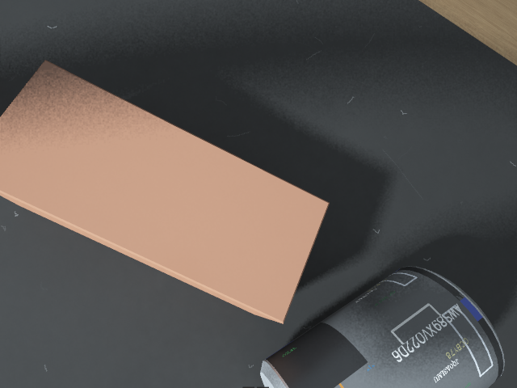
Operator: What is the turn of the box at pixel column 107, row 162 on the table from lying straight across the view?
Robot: about 24 deg
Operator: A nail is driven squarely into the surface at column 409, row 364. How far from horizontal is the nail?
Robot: about 76 deg
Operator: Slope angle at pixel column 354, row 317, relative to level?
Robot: about 69 deg
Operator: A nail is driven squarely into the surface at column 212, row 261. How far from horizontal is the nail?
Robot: about 90 deg
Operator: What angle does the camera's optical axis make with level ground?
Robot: about 71 deg
